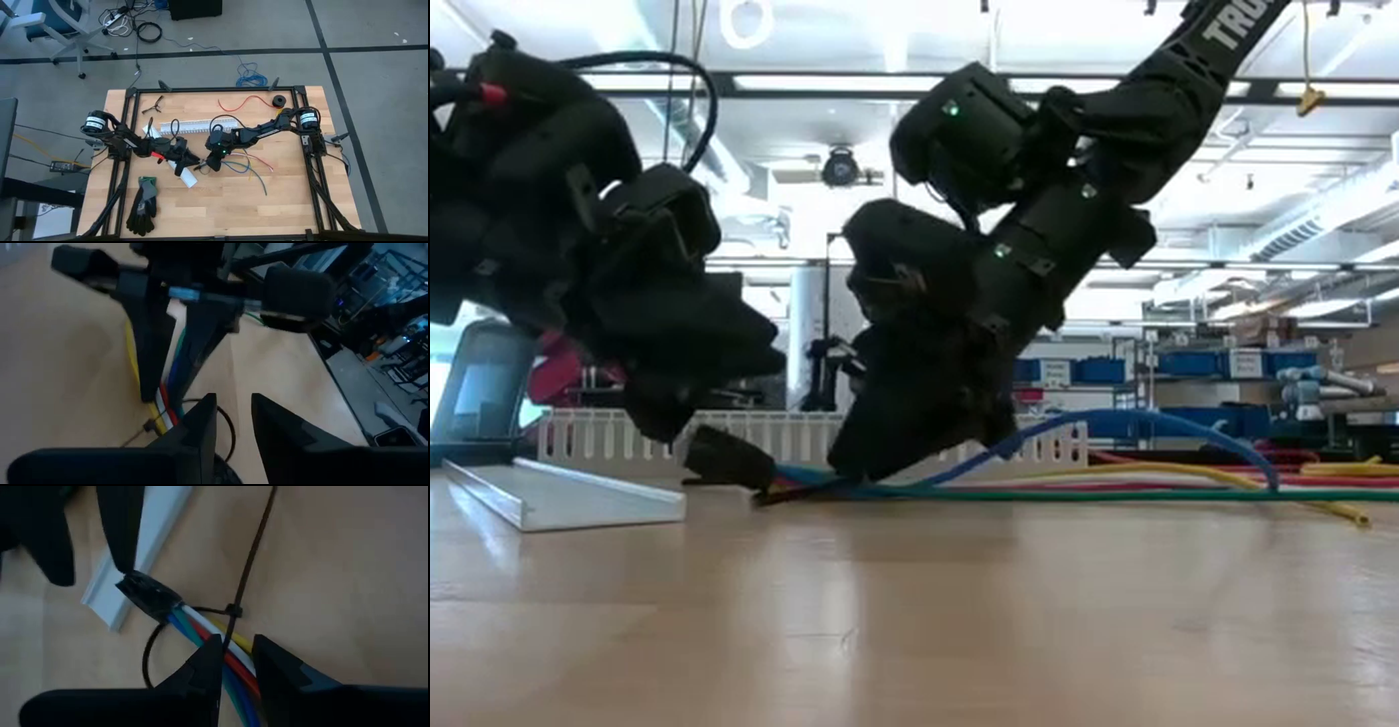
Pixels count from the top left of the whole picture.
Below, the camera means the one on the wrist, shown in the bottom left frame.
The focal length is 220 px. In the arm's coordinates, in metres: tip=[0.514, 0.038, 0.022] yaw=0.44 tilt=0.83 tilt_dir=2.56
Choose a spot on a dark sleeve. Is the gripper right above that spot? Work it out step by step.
Dark sleeve: pixel (148, 597)
Spot straight below the gripper: (242, 645)
Error right in the image ~ -0.049 m
Error up in the image ~ 0.029 m
Image right, in the arm's axes = (cos(yaw), sin(yaw)) = (cos(0.44), sin(0.44)) = (0.905, 0.426)
Image up, in the arm's axes = (-sin(yaw), cos(yaw)) = (-0.426, 0.905)
Move = error right * image right + error up * image up = -0.049 * (0.905, 0.426) + 0.029 * (-0.426, 0.905) = (-0.057, 0.005) m
Target = tip + move = (0.514, 0.038) + (-0.057, 0.005) = (0.457, 0.043) m
Distance to move = sqrt((-0.057)**2 + 0.005**2) = 0.057 m
Lined up (within 0.02 m)? 0.057 >= 0.02, so no
